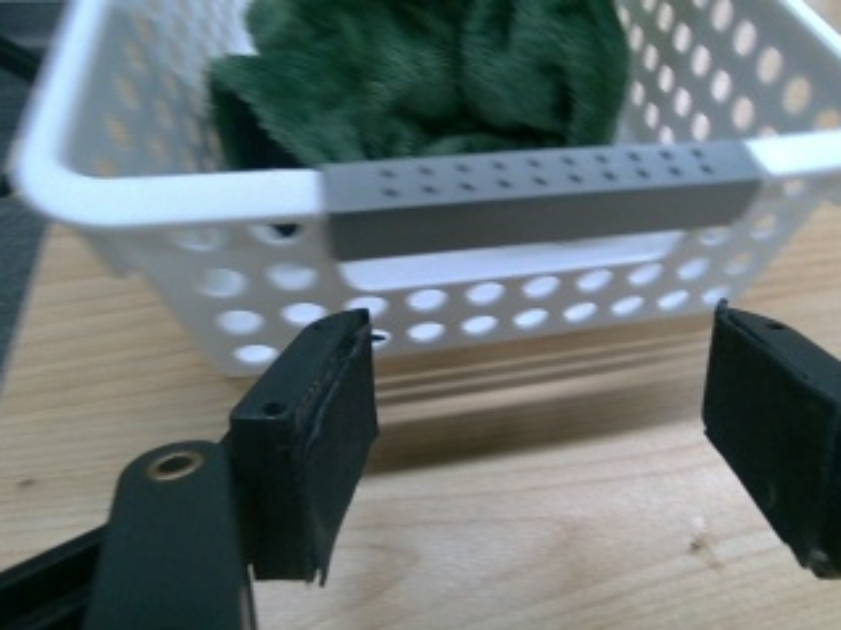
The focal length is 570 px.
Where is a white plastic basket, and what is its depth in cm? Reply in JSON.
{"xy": [409, 235], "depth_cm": 10.0}
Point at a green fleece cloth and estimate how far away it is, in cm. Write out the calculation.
Location: (375, 80)
Opposite edges: (212, 83), (623, 83)
Span in the image = 623 - 212 = 411 px
True span: about 11.6 cm
Depth = focal length * true span / span in the image = 570 * 11.6 / 411 = 16.1 cm
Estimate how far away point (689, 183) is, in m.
0.10
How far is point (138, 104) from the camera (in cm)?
13.8
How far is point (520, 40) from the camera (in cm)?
15.5
